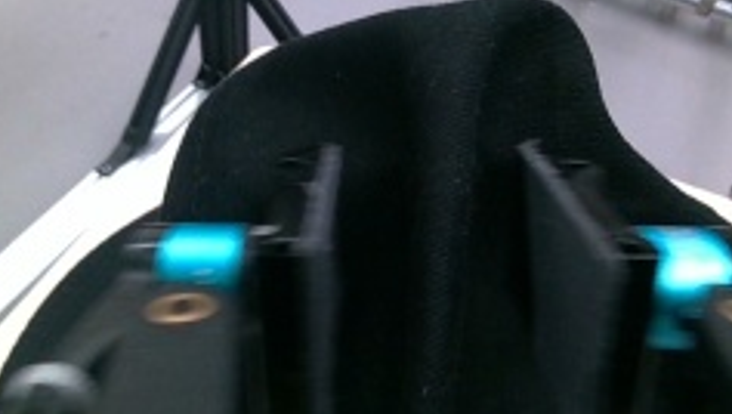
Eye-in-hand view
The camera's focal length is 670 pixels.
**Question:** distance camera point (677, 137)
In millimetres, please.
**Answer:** It's roughly 1548 mm from the lens.

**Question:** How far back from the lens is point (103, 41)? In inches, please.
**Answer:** That's 61.1 in.

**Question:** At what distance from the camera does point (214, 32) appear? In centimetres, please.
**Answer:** Roughly 134.5 cm from the viewpoint.

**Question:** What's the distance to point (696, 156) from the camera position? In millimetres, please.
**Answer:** That's 1511 mm.

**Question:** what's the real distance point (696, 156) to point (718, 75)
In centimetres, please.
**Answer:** It's about 36.4 cm.

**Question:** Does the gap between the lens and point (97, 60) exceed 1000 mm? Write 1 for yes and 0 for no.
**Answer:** 1

